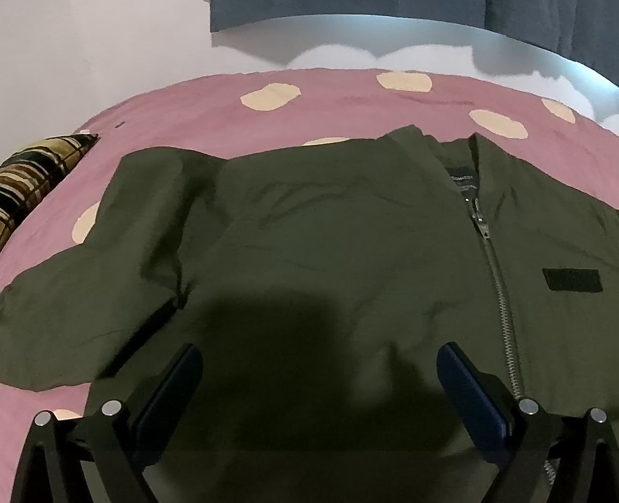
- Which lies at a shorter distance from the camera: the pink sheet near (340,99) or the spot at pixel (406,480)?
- The spot at pixel (406,480) is nearer the lens.
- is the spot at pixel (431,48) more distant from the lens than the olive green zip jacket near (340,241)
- Yep.
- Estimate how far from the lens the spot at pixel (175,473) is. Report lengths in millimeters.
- It's roughly 117 millimeters from the lens.
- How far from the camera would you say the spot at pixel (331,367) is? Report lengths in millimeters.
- 157 millimeters, roughly.
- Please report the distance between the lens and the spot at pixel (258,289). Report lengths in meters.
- The depth is 0.195 meters.
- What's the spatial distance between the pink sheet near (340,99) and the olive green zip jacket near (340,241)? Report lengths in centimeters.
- Best guess: 29.9 centimeters.
